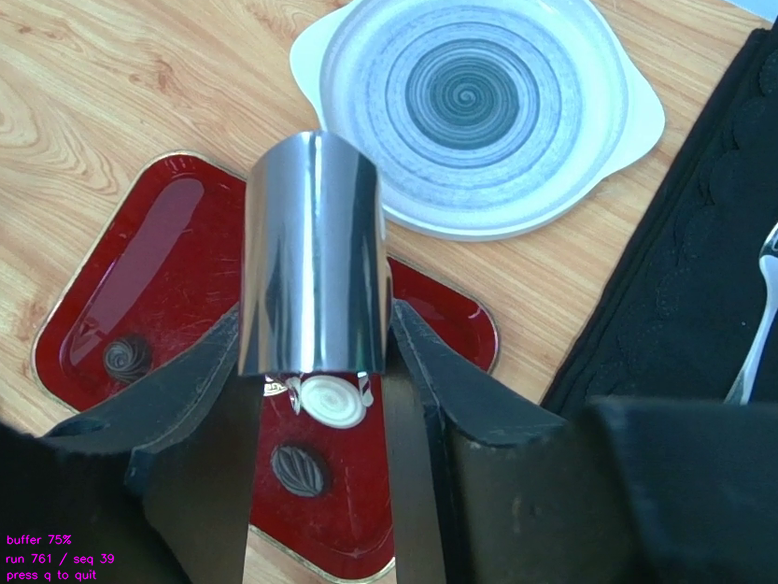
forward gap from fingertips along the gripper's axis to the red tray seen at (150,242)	161 mm.
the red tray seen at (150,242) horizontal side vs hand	Left.
